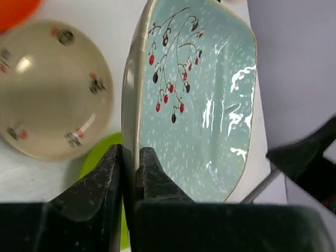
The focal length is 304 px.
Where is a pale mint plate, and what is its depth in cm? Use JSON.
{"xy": [200, 101], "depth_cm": 20.4}
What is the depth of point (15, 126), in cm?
30.5
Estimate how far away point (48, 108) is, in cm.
33.4
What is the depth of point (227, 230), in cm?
3.3
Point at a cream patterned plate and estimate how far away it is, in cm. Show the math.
Pixel: (46, 89)
Edges: (17, 28), (80, 155)
Size in the image = sqrt((80 - 17)**2 + (155 - 28)**2) = 142 px
Physical size ~ 14.9 cm
Depth = focal length * physical size / size in the image = 304 * 14.9 / 142 = 31.9 cm
